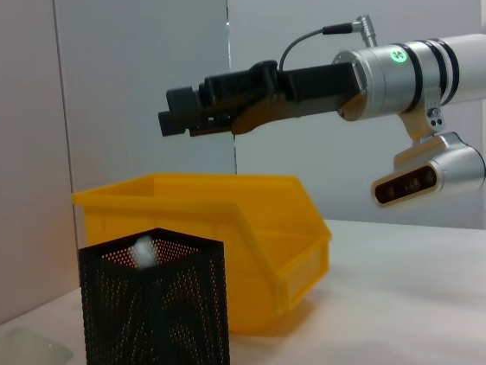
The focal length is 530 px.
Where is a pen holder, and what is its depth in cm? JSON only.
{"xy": [160, 313], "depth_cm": 31.9}
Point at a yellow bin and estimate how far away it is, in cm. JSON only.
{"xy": [267, 222], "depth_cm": 56.0}
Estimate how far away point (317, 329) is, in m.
0.465
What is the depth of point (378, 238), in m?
0.730
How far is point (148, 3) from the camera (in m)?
0.725
